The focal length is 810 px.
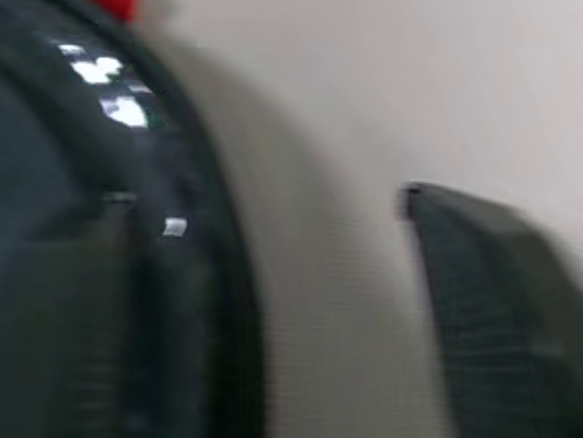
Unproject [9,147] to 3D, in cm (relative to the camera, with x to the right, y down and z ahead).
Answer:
(-4.2, -1.0, 11.5)

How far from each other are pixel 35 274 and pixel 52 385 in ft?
0.046

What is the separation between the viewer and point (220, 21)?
0.152 meters

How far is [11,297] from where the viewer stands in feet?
0.239

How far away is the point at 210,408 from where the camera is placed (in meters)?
0.101

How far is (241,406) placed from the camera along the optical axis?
0.105 meters

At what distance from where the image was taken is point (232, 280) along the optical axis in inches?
4.23

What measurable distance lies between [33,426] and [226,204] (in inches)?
2.12

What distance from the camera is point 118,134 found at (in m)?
0.115

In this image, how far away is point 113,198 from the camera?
11.0 cm

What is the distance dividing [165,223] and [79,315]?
0.123 feet

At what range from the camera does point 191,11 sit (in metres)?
0.153

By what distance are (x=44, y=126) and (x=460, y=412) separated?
0.069 meters

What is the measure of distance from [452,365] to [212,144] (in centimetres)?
4.5

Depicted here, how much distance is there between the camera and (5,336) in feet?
0.226

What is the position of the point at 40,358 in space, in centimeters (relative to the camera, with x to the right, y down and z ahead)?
(-2.1, 1.2, 6.7)

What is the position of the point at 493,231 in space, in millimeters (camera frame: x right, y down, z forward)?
(21, 1, 87)
